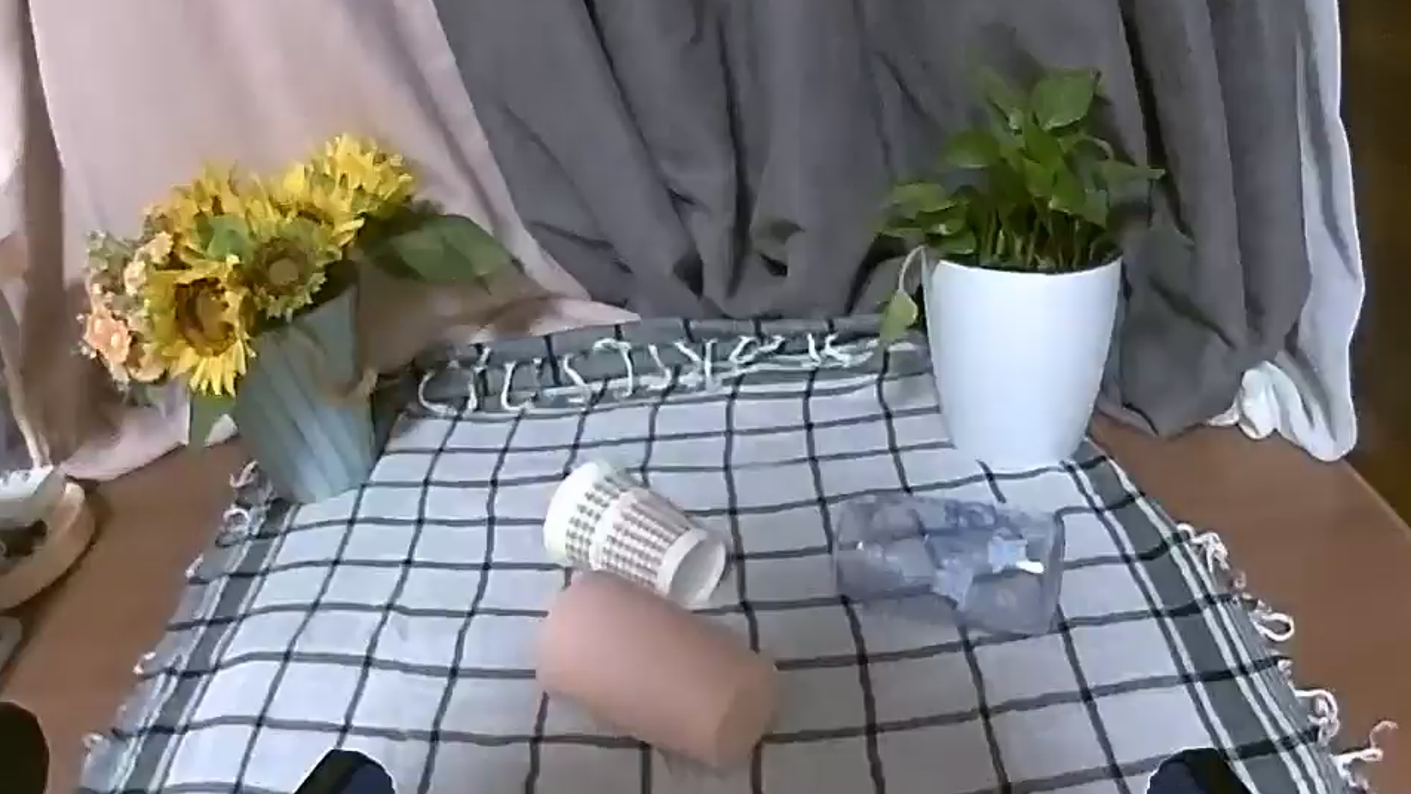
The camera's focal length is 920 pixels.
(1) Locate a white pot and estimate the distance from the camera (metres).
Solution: (1017, 368), 0.58 m
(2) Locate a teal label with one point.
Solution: This photo doesn't show any teal label.
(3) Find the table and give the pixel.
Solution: (1336, 606)
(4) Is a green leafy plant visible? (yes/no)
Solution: yes
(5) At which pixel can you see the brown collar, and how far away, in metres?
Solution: I don't see a brown collar.
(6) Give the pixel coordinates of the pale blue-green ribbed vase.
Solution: (307, 428)
